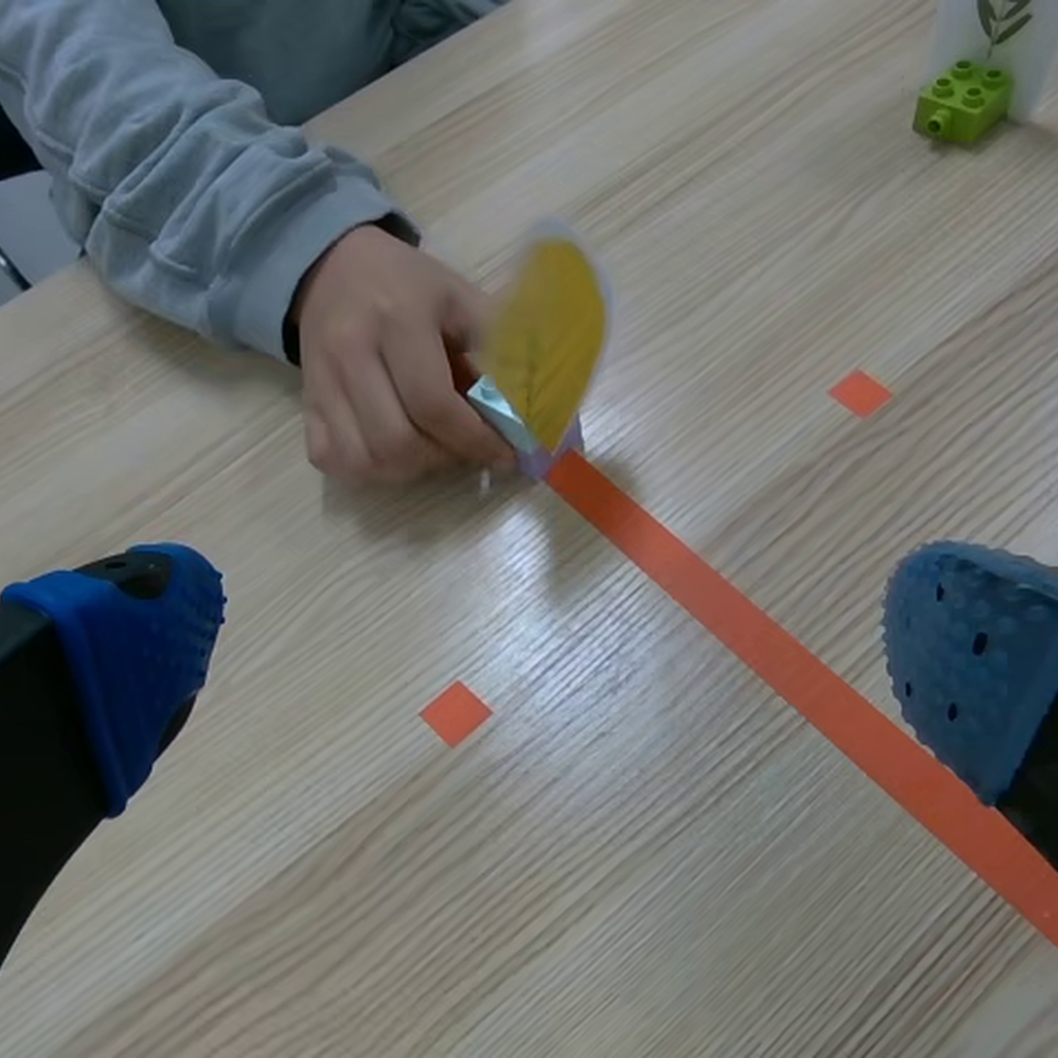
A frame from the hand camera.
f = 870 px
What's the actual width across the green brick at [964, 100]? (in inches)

Somewhere near 1.7 in.

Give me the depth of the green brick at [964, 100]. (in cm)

I'd estimate 39.4 cm.

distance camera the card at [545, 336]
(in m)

Depth: 0.300 m.

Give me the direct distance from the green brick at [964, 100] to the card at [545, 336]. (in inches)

Estimated: 10.1 in.

